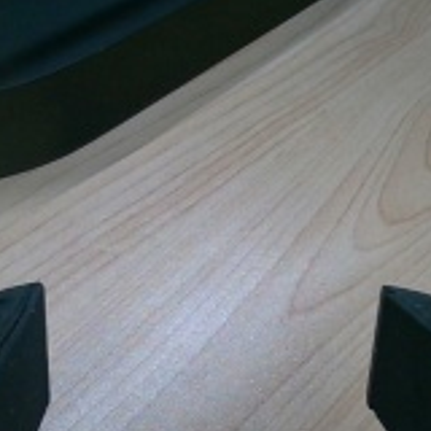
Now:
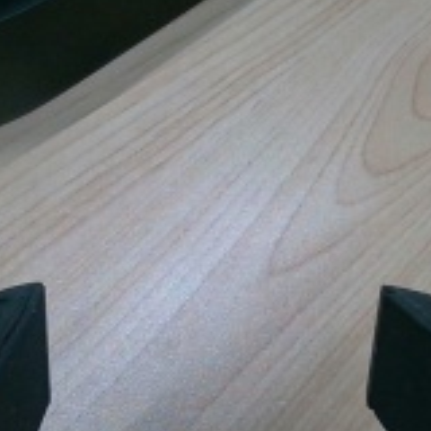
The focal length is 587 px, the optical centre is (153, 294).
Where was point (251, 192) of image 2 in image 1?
[275, 236]
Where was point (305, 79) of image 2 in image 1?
[325, 131]
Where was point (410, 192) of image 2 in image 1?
[423, 240]
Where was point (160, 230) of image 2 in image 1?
[189, 268]
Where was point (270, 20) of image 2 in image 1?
[293, 75]
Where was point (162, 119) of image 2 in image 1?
[192, 165]
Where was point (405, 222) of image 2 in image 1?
[418, 268]
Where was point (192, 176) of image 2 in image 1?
[219, 219]
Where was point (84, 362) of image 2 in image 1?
[118, 388]
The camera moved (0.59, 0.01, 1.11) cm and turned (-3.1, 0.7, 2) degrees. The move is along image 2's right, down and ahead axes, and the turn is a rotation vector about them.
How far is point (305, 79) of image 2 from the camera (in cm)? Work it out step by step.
In image 1: (325, 131)
Lens distortion: small
Corrected for the turn = (325, 131) rotated by (3.1, -0.7, -2) degrees = (314, 91)
Parallax in y = 91 - 79 = 12 px
Pixels from centre = 91 - 294 = -203 px
Depth = (focal length × move down - pixels from centre × move ahead) / parallax = (587 × 0.01 - (-203) × 1.11) / 12 = (5.87 - (-225.33)) / 12 = 231.2 / 12 = 19.3 cm
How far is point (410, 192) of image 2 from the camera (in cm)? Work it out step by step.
In image 1: (423, 240)
Lens distortion: small
Corrected for the turn = (423, 240) rotated by (3.1, -0.7, -2) degrees = (414, 199)
Parallax in y = 199 - 192 = 7 px, too small to triangulate
Estimated depth ≈ 15.8 cm
